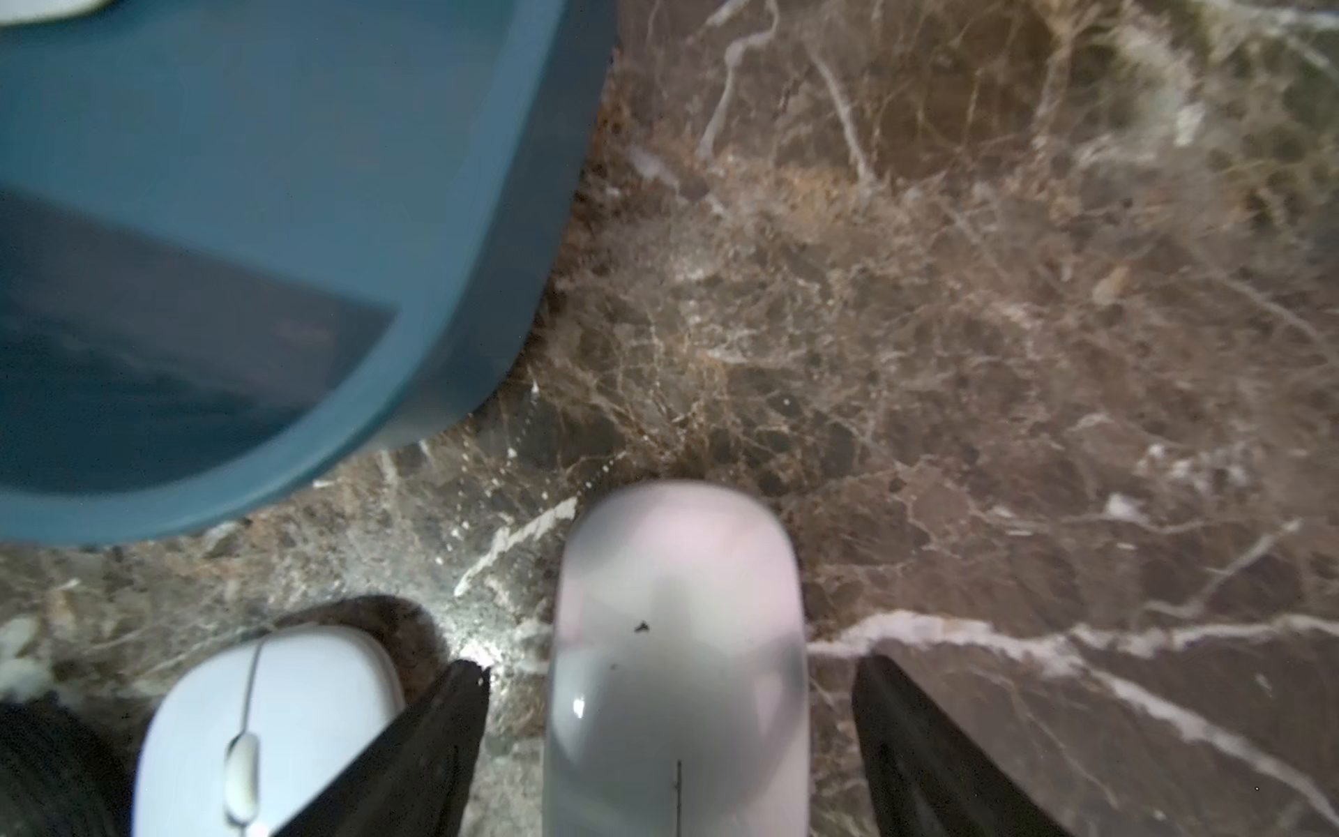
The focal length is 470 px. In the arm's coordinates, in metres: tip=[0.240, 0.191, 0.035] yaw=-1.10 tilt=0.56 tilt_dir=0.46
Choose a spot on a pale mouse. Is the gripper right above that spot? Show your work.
Pale mouse: at (680, 652)
Where the gripper would land: (667, 682)
Offset right in the picture ≈ 0.003 m
Offset up in the picture ≈ 0.005 m
Picture right, in the arm's axes = (cos(yaw), sin(yaw)) = (cos(-1.10), sin(-1.10)) = (0.454, -0.891)
Picture up, in the arm's axes = (-sin(yaw), cos(yaw)) = (0.891, 0.454)
Move = offset right · picture right + offset up · picture up = 0.003 · (0.454, -0.891) + 0.005 · (0.891, 0.454) = (0.006, 0.000) m
Goal = tip + move = (0.240, 0.191) + (0.006, 0.000) = (0.246, 0.191) m
Distance to move = √(0.006² + 0.000²) = 0.006 m
Lined up (within 0.02 m)? 0.006 < 0.02, so yes
